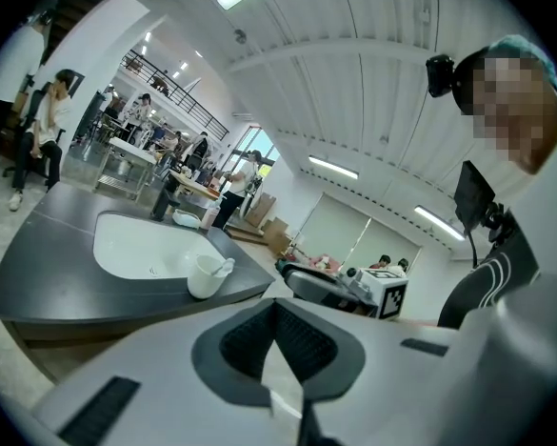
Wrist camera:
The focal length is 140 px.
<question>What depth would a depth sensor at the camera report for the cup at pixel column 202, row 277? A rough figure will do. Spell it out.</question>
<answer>Twenty-five centimetres.</answer>
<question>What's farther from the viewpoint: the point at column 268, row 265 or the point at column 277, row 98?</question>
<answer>The point at column 268, row 265.</answer>
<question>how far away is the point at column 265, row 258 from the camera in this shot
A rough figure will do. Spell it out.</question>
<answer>Three hundred twelve centimetres.</answer>
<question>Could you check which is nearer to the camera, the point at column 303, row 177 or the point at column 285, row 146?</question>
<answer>The point at column 285, row 146.</answer>
